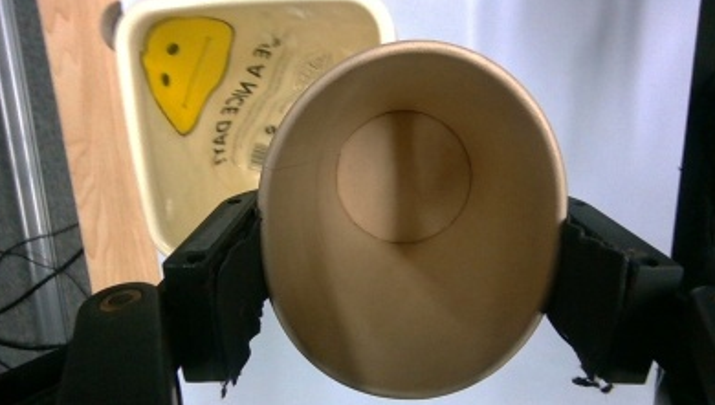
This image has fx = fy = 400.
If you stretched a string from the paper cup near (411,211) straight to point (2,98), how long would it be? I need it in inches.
They're about 54.2 in apart.

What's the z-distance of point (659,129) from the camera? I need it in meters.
Looks like 0.345 m.

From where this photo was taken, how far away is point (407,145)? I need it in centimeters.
Its depth is about 14.3 cm.

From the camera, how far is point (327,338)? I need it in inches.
3.4 in, roughly.

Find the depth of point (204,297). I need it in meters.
About 0.067 m.

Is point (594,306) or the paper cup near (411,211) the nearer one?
Point (594,306), it seems.

